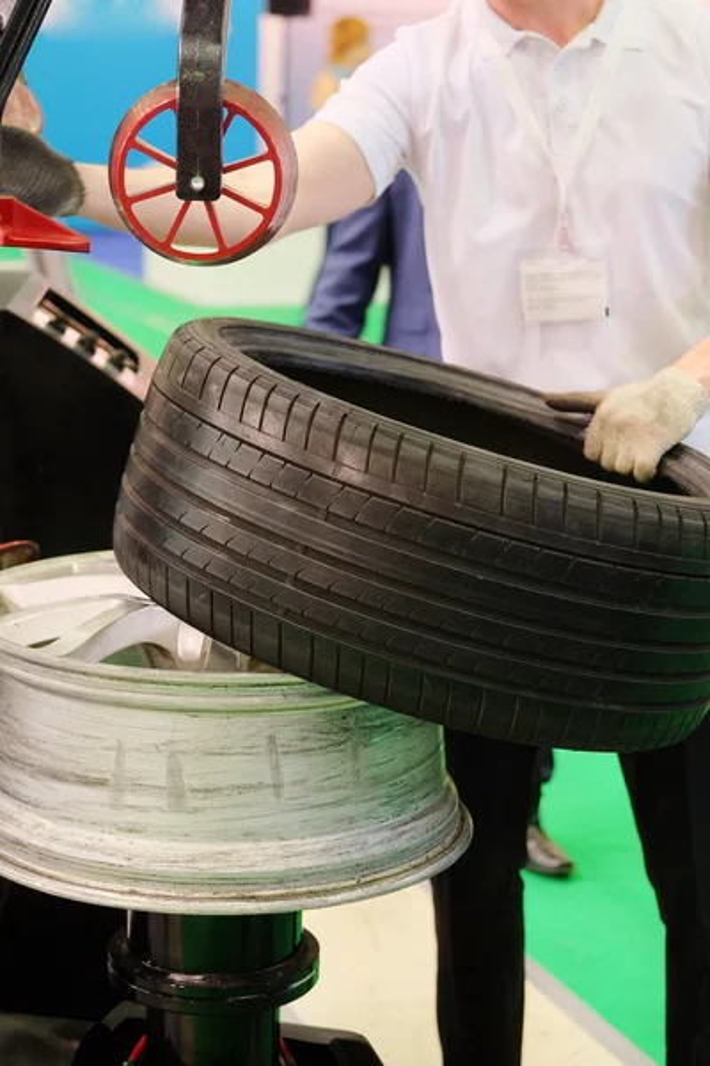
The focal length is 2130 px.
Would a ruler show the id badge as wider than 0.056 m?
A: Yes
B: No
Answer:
A: Yes
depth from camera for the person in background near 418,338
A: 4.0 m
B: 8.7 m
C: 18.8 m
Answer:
A: 4.0 m
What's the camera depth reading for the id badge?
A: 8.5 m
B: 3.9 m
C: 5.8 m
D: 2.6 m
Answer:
D: 2.6 m
